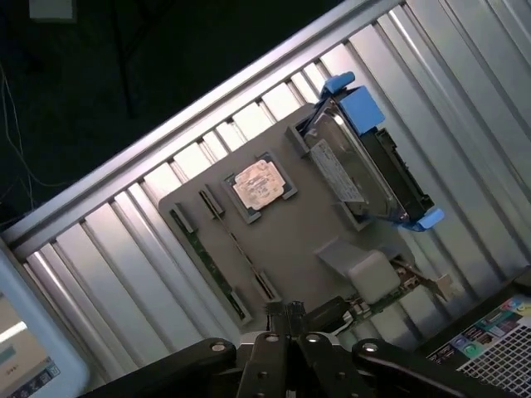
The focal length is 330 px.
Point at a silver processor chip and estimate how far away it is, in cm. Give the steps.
Position in the image: (259, 186)
Edges: (240, 197), (278, 172)
Apparent span = √((278 − 240)² + (197 − 172)²) = 45 px
True span ≈ 4.8 cm
Depth = focal length × true span / apparent span = 330 × 4.8 / 45 = 35.2 cm
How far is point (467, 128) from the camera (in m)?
0.371
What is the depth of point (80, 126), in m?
1.139
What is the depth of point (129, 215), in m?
0.362
